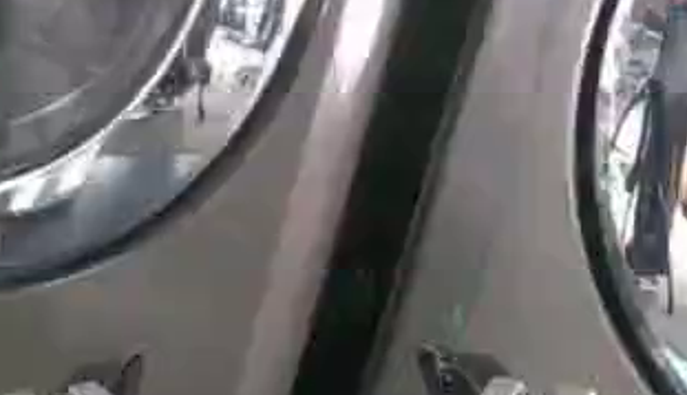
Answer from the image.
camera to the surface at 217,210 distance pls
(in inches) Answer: Approx. 21.4 inches.
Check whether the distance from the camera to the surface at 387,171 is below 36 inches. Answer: Yes.
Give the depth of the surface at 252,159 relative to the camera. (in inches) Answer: Approx. 21.2 inches.
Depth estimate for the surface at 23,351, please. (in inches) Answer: Approx. 21.7 inches.
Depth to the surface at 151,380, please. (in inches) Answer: Approx. 22.2 inches.
